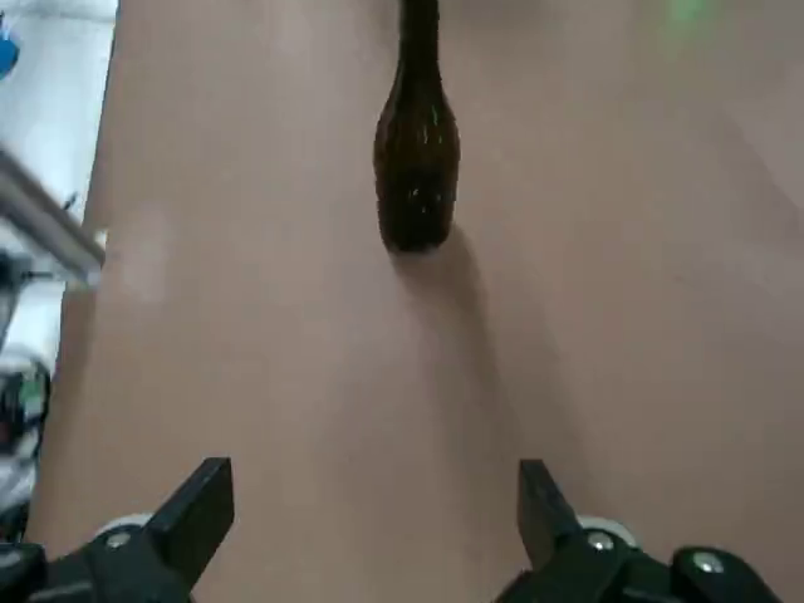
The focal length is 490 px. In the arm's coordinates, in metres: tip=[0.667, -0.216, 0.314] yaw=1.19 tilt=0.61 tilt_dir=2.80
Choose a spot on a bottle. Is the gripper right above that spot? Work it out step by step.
Bottle: at (416, 162)
Where the gripper would land: (408, 527)
Gap right in the image ≈ 0.010 m
Gap up in the image ≈ 0.300 m
Image right, in the arm's axes = (cos(yaw), sin(yaw)) = (cos(1.19), sin(1.19)) = (0.372, 0.928)
Image up, in the arm's axes = (-sin(yaw), cos(yaw)) = (-0.928, 0.372)
Move = gap right × image right + gap up × image up = 0.010 × (0.372, 0.928) + 0.300 × (-0.928, 0.372) = (-0.275, 0.121) m
Goal = tip + move = (0.667, -0.216) + (-0.275, 0.121) = (0.392, -0.095) m
Length of the move = √((-0.275)² + 0.121²) = 0.300 m
Lined up (within 0.02 m)? 0.300 ≥ 0.02, so no
